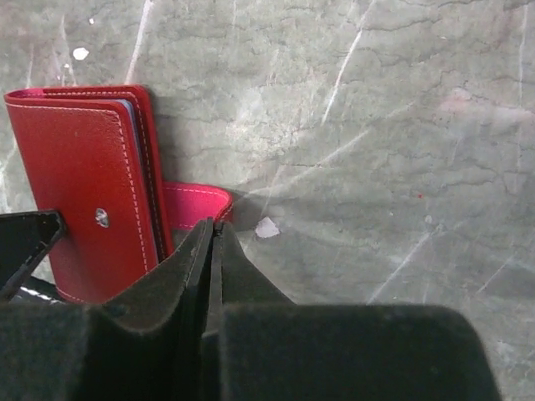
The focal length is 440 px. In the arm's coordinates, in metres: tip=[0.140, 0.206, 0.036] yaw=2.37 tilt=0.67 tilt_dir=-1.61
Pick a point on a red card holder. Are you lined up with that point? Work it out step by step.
Red card holder: pixel (82, 126)
Spot straight below the gripper: (247, 198)
Offset right in the image ≈ -0.060 m
Offset up in the image ≈ 0.028 m
Image right, in the arm's axes = (cos(yaw), sin(yaw)) = (cos(2.37), sin(2.37)) = (-0.717, 0.697)
Image up, in the arm's axes = (-sin(yaw), cos(yaw)) = (-0.697, -0.717)
Move = offset right × image right + offset up × image up = -0.060 × (-0.717, 0.697) + 0.028 × (-0.697, -0.717) = (0.024, -0.062) m
Goal = tip + move = (0.140, 0.206) + (0.024, -0.062) = (0.164, 0.144) m
Length of the move = √(0.024² + (-0.062)²) = 0.066 m
Lined up (within 0.02 m)? 0.066 ≥ 0.02, so no
